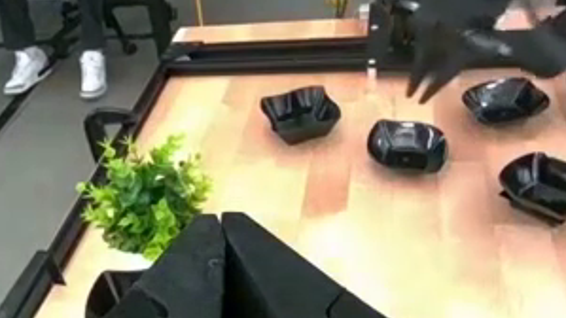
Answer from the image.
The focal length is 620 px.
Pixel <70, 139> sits 2.176 m from the camera.
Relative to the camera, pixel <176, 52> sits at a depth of 0.998 m.
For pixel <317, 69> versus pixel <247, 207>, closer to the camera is pixel <247, 207>.
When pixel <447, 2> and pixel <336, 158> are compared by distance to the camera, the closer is pixel <447, 2>.
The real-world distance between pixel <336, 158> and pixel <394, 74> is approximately 0.206 m.
